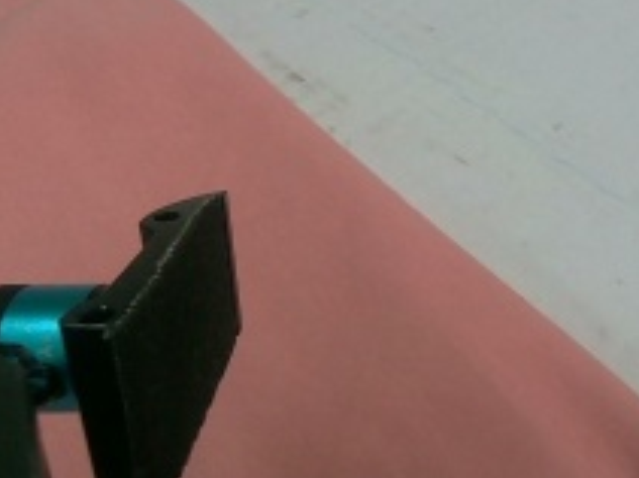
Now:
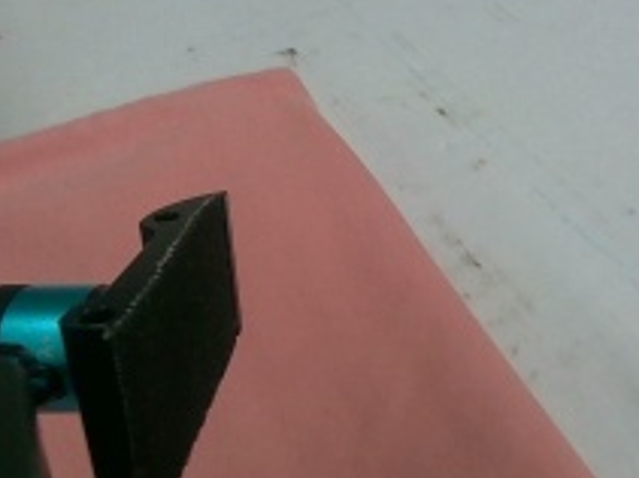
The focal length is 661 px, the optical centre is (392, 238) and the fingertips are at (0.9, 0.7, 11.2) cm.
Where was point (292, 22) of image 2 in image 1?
out of view
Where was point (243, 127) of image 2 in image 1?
[95, 14]
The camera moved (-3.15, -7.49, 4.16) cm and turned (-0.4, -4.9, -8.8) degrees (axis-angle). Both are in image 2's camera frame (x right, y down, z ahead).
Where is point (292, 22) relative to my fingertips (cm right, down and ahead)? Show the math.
Same point in image 1: out of view, so can't triangulate
Depth by eye ≈ 30.3 cm
Right of the camera = (x - centre x) × depth / focal length = (292 - 392) × 30.3 / 661 = -4.6 cm
Down from the camera = (y - centre y) × depth / focal length = (22 - 238) × 30.3 / 661 = -9.9 cm
Offset = (right, down, depth) - fingertips = (-4.6, -9.9, 30.3) - (0.9, 0.7, 11.2) = (-5.5, -10.6, 19.1) cm
Between the fingers? no
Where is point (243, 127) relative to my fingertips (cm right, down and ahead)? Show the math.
Same point in image 1: (95, 14)
Lens distortion: small
Without the rotation = (95, 14) rotated by (0.4, 4.9, 8.8) degrees = (196, -21)
Shift in y = -21 - 127 = -148 px
Pixels from centre = -21 - 238 = -259 px
Depth = (focal length × move down - pixels from centre × move ahead) / shift = (661 × (-7.49) - (-259) × 4.16) / (-148) = (-4950.89 - (-1077.44)) / (-148) = -3873.45 / (-148) = 26.2 cm
Right of the camera = (x - centre x) × depth / focal length = (243 - 392) × 26.2 / 661 = -5.9 cm
Down from the camera = (y - centre y) × depth / focal length = (127 - 238) × 26.2 / 661 = -4.4 cm
Offset = (right, down, depth) - fingertips = (-5.9, -4.4, 26.2) - (0.9, 0.7, 11.2) = (-6.8, -5.1, 15.0) cm
Between the fingers? no
